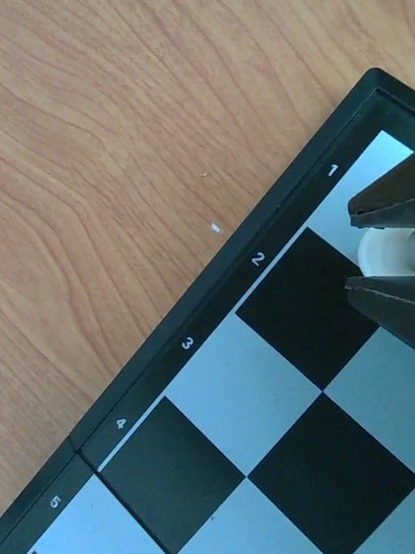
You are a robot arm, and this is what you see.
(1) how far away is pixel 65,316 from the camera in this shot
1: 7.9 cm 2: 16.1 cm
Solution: 2
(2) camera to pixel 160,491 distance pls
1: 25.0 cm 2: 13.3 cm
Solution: 2
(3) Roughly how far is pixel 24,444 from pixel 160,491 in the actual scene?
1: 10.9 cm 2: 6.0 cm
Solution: 2
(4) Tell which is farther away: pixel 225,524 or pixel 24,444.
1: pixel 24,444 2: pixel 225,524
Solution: 1
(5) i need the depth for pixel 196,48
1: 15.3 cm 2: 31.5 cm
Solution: 1
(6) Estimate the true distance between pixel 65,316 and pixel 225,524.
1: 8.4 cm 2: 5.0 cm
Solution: 1
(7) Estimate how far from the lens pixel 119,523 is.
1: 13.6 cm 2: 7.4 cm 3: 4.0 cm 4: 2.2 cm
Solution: 1
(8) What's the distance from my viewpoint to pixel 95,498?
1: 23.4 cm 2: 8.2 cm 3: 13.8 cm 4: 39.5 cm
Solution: 3
